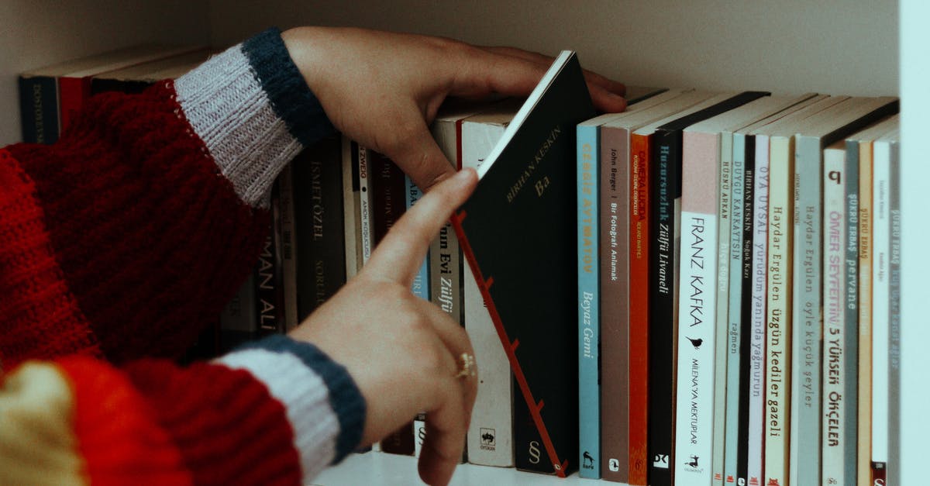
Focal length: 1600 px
Prompt: How much distance separates the camera from the white knit cuff at (236, 124)? (Unit: mm)
Response: 851 millimetres

Prompt: Are the camera and the book spine at (615, 305) separated by more than 1000 millimetres?
Response: no

Prompt: Let me know the depth of the blue book spine at (587, 306). (Unit: mm)
Response: 862 millimetres

Prompt: What's the depth to the black hardcover book at (534, 260)? (Unit: mm)
Response: 832 millimetres

Prompt: How much distance lies between the surface at (571, 131) and the black hardcover book at (534, 260), point to point? (Unit: mm)
Response: 73 millimetres

Prompt: Estimate the true distance between the blue book spine at (587, 306) and the book spine at (615, 305). (Unit: mm)
Response: 16 millimetres

